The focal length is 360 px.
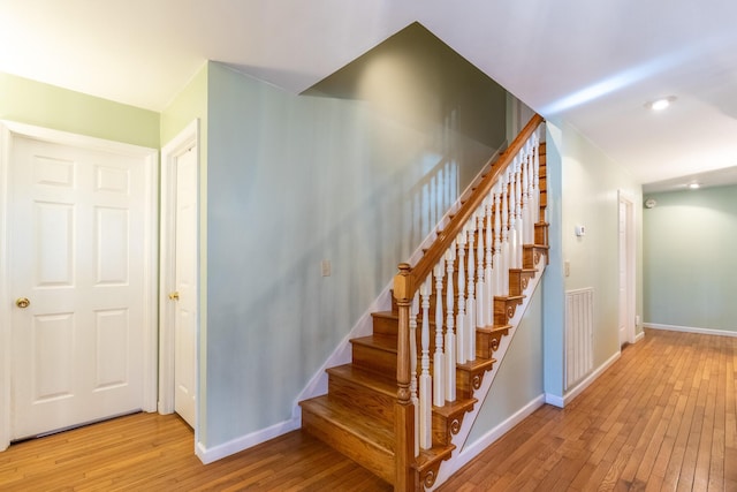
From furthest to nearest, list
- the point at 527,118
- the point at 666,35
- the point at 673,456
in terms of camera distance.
the point at 527,118
the point at 673,456
the point at 666,35

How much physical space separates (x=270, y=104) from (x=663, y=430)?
3502 millimetres

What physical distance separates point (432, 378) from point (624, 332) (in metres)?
4.24

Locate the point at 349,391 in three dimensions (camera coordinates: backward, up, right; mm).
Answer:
(-2430, -983, -129)

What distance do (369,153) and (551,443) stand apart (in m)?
2.44

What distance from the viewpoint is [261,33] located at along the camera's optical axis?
183 centimetres

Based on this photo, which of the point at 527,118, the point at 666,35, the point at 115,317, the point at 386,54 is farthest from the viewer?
the point at 527,118

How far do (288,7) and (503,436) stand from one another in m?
2.77

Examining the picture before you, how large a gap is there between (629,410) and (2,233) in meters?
4.56

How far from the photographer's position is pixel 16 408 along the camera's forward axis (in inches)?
90.1

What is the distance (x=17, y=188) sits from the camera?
2.28m

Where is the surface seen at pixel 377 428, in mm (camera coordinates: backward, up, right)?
(-2143, -1088, 52)

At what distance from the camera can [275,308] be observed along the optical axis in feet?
7.75

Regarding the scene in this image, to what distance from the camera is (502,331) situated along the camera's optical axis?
2.33 m

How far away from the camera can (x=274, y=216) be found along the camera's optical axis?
2.37 meters

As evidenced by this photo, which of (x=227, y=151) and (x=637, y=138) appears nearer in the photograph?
(x=227, y=151)

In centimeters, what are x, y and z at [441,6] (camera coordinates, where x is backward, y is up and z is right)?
(-160, 107, 33)

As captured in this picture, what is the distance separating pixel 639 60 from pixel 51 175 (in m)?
3.72

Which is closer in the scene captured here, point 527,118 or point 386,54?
point 386,54

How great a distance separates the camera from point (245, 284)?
223cm

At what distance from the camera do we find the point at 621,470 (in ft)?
6.64

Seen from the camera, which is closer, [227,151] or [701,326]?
[227,151]

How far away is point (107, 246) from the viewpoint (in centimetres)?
261
